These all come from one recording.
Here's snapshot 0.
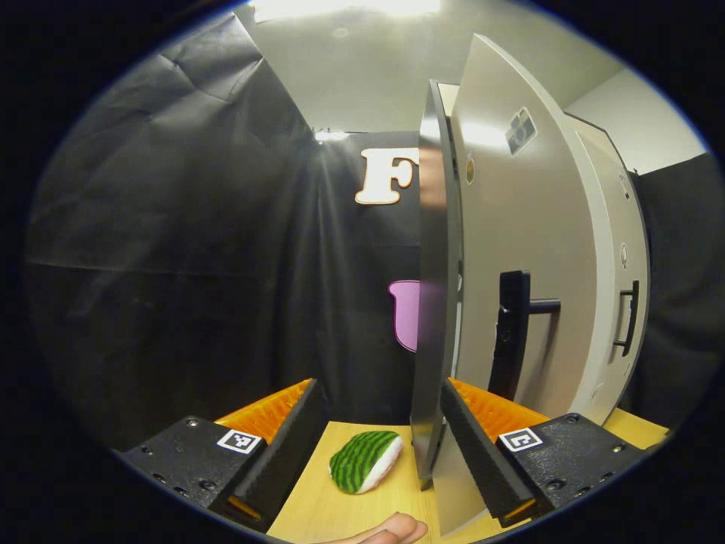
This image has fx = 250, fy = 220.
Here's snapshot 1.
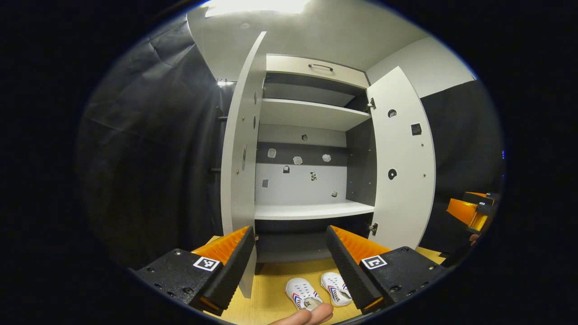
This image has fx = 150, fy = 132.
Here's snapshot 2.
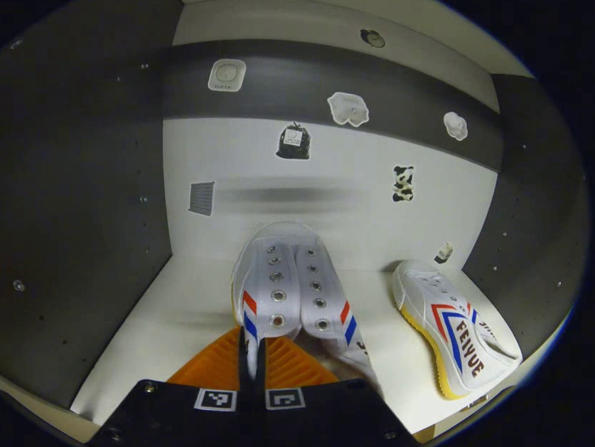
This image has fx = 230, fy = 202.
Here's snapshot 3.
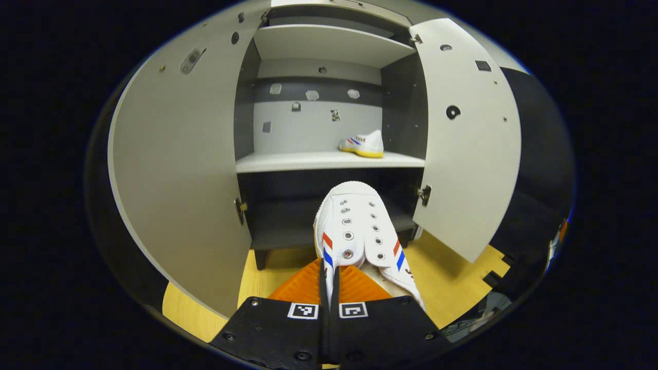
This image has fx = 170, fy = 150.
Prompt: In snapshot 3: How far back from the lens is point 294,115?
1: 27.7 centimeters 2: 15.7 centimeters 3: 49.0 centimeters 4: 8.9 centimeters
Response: 3: 49.0 centimeters

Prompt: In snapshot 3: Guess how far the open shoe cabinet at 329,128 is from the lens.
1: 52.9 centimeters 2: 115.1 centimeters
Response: 1: 52.9 centimeters

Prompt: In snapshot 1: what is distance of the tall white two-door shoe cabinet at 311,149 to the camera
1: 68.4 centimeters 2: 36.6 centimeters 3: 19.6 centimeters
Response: 1: 68.4 centimeters

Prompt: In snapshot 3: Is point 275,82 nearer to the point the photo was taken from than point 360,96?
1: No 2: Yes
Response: 2: Yes

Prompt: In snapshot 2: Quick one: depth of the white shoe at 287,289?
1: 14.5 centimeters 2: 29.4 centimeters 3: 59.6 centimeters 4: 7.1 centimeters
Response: 1: 14.5 centimeters

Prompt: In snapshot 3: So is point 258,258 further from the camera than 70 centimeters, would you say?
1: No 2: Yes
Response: 1: No

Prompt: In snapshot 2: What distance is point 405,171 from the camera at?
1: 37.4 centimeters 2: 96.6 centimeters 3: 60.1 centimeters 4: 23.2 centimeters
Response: 4: 23.2 centimeters

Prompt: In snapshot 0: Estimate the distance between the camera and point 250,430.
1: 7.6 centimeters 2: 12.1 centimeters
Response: 1: 7.6 centimeters

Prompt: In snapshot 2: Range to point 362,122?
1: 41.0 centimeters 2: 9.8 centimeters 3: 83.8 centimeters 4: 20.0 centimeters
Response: 4: 20.0 centimeters

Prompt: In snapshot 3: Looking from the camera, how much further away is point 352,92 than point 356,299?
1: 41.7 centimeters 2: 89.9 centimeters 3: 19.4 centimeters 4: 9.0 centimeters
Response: 1: 41.7 centimeters

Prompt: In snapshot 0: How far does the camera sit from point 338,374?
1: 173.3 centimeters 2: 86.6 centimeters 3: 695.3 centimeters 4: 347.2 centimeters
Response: 2: 86.6 centimeters

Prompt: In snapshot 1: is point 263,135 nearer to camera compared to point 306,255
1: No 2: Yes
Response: 1: No

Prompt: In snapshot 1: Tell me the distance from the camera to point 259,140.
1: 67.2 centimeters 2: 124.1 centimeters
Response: 1: 67.2 centimeters

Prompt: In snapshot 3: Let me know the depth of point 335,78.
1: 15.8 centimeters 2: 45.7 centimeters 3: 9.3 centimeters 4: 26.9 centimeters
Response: 2: 45.7 centimeters

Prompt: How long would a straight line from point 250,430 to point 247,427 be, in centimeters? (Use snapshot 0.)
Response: 0.3 centimeters

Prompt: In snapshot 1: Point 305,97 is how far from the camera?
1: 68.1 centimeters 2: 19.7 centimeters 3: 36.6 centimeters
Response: 1: 68.1 centimeters

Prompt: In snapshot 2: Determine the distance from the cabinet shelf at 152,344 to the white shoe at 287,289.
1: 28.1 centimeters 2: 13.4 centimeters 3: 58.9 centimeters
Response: 2: 13.4 centimeters

